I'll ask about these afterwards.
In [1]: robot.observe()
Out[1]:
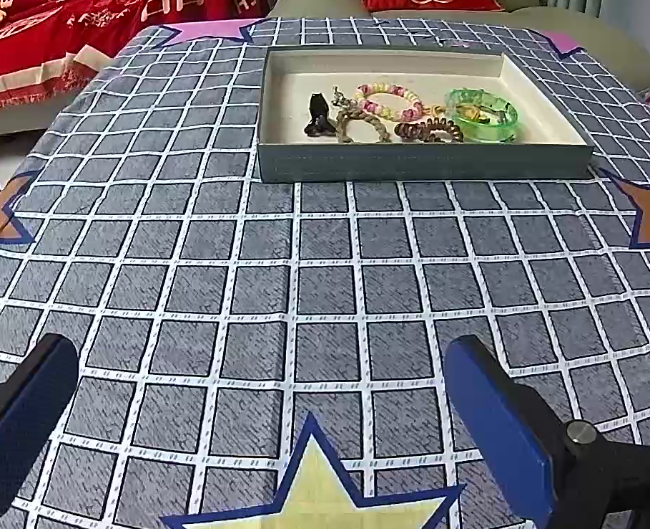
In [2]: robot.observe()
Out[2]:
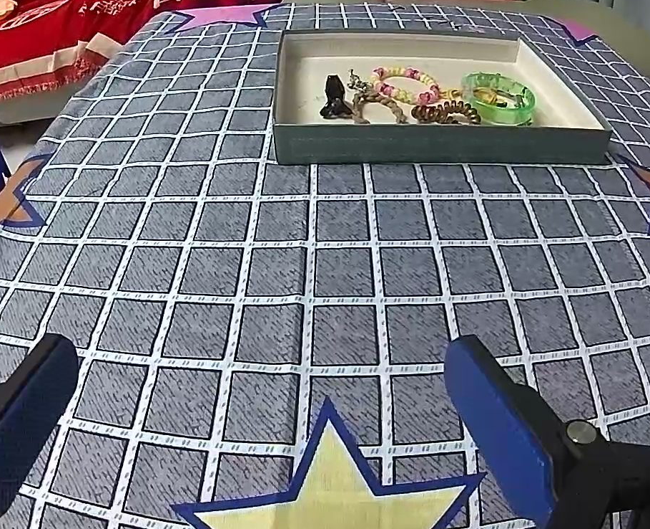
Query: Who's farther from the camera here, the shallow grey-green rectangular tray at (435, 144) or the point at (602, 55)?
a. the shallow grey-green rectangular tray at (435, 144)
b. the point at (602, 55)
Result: b
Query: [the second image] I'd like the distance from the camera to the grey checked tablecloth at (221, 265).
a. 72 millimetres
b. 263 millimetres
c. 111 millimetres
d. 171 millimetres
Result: b
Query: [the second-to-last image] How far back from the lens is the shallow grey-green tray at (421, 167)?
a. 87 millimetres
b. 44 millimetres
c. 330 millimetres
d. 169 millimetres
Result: c
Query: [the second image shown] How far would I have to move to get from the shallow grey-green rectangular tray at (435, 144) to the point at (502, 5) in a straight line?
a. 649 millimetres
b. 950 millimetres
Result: b
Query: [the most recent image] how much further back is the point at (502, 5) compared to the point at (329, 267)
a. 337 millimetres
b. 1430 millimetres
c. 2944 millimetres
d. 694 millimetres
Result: d
